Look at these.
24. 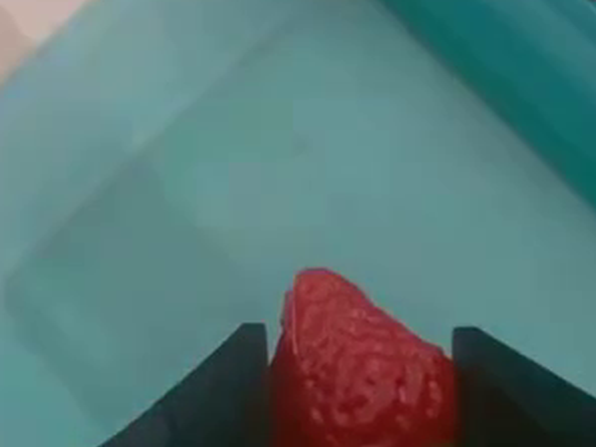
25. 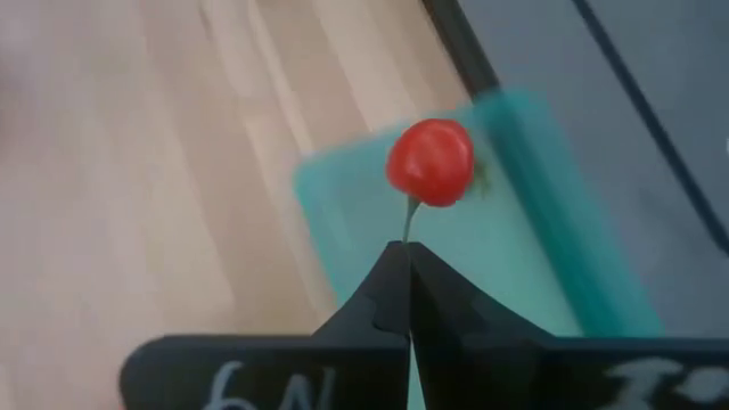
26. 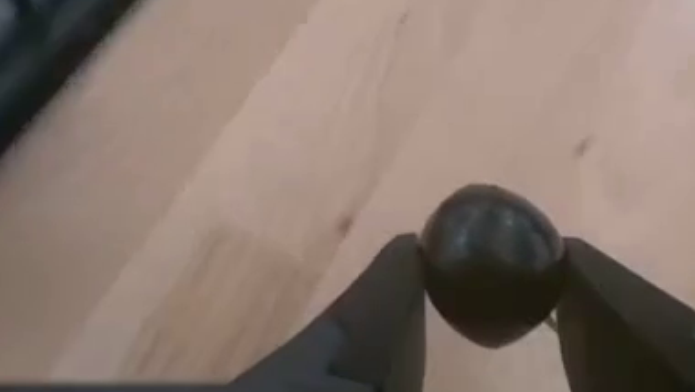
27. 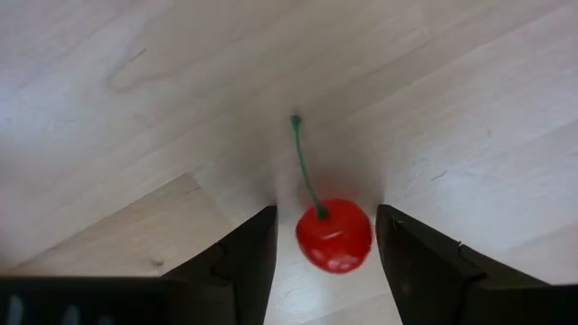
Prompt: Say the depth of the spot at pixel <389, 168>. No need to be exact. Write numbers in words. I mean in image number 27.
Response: ten centimetres

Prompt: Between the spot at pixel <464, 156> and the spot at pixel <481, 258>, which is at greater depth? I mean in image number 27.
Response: the spot at pixel <464, 156>

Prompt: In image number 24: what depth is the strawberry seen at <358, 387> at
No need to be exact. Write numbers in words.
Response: nine centimetres

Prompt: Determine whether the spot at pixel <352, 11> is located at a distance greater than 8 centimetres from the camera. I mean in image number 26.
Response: yes

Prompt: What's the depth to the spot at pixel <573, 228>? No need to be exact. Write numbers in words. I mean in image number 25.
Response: twenty-seven centimetres

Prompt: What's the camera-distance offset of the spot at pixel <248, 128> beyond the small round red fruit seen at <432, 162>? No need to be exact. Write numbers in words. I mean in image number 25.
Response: eighteen centimetres

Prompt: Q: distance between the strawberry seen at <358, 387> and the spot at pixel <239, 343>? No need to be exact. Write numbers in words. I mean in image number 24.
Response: two centimetres

